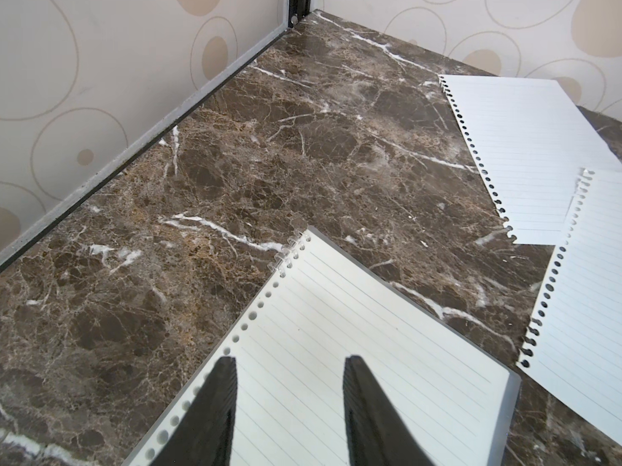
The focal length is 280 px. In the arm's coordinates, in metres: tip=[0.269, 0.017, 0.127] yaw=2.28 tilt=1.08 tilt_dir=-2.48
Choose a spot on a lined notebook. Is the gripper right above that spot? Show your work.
Lined notebook: pixel (609, 347)
Where the gripper would land: (273, 398)
Offset right in the image ≈ 0.263 m
Offset up in the image ≈ 0.031 m
Image right, in the arm's axes = (cos(yaw), sin(yaw)) = (cos(2.28), sin(2.28)) = (-0.651, 0.759)
Image up, in the arm's axes = (-sin(yaw), cos(yaw)) = (-0.759, -0.651)
Move = offset right * image right + offset up * image up = 0.263 * (-0.651, 0.759) + 0.031 * (-0.759, -0.651) = (-0.195, 0.179) m
Target = tip + move = (0.269, 0.017) + (-0.195, 0.179) = (0.074, 0.196) m
Length of the move = sqrt((-0.195)^2 + 0.179^2) = 0.265 m
Lined up (within 0.02 m)? 0.265 >= 0.02, so no
